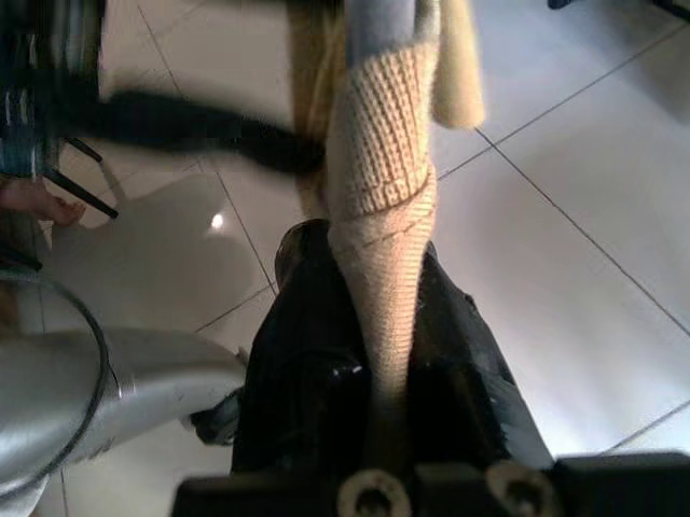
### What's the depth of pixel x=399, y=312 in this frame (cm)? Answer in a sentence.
The distance from the camera to pixel x=399, y=312 is 6.1cm.

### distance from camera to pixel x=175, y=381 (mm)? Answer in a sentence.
Relative to the camera, pixel x=175, y=381 sits at a depth of 374mm.

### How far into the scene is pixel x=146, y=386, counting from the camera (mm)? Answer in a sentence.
Pixel x=146, y=386 has a depth from the camera of 345mm.

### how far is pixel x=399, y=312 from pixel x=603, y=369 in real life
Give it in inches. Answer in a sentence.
The real-world distance between pixel x=603, y=369 and pixel x=399, y=312 is approximately 28.4in.

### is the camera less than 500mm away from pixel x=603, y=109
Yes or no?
no

